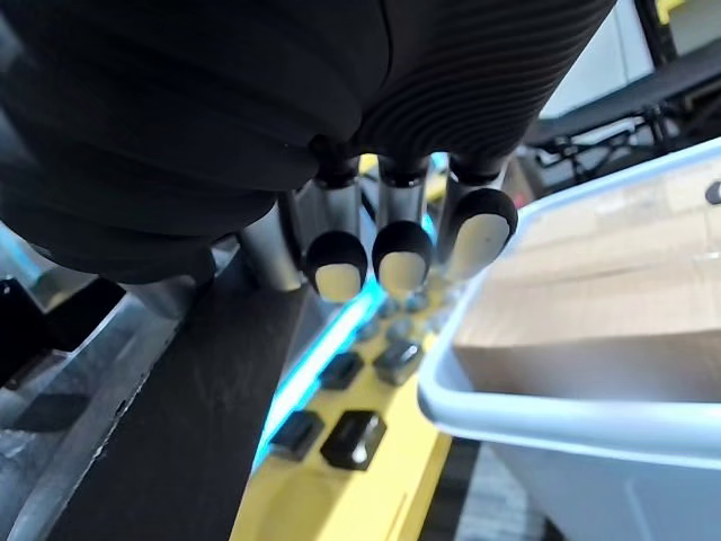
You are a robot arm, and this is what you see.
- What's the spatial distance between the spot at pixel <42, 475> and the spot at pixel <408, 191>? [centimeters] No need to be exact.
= 14
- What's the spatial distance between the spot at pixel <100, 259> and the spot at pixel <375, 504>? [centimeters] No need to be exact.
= 62
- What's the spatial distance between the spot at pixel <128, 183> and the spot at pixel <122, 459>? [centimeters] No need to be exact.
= 7
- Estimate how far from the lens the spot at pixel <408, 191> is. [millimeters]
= 108
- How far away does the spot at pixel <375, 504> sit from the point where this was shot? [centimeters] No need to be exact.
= 56
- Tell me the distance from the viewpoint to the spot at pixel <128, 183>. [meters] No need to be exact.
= 0.05
